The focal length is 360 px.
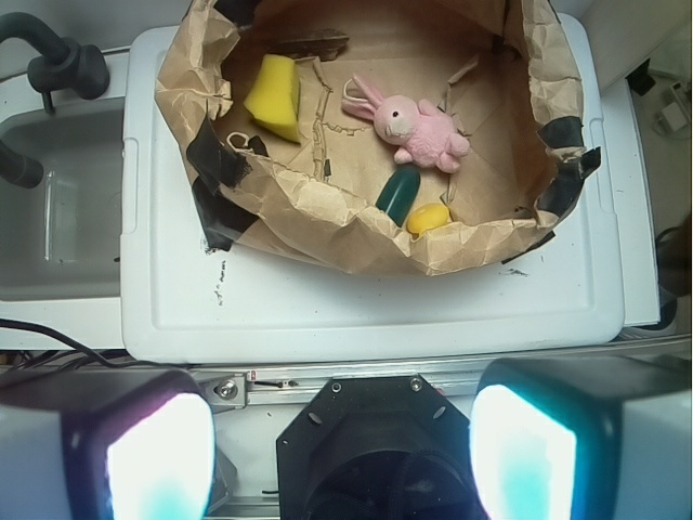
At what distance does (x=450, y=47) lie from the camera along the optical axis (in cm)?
30.3

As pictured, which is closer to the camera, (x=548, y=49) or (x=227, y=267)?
(x=548, y=49)

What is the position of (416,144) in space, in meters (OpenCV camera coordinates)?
(0.070, -0.096, 0.284)

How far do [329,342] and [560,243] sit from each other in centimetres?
22.7

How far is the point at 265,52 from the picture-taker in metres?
0.305

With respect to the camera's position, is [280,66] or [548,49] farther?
[280,66]

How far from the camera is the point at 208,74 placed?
0.219 meters

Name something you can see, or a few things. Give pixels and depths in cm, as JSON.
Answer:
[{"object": "white plastic lid", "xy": [368, 309], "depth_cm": 31.0}]

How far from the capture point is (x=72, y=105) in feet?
1.172

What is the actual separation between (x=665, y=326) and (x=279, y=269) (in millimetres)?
372

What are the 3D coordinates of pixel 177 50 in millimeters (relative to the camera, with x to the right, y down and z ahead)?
(-96, -135, 215)

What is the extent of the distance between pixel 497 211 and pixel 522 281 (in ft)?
0.234

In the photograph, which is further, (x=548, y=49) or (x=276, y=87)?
(x=276, y=87)

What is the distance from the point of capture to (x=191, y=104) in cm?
21.1

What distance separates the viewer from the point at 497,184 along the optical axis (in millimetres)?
290

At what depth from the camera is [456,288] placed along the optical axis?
0.311 metres

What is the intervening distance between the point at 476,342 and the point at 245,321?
0.203 meters

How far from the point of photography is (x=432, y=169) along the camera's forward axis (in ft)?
0.986
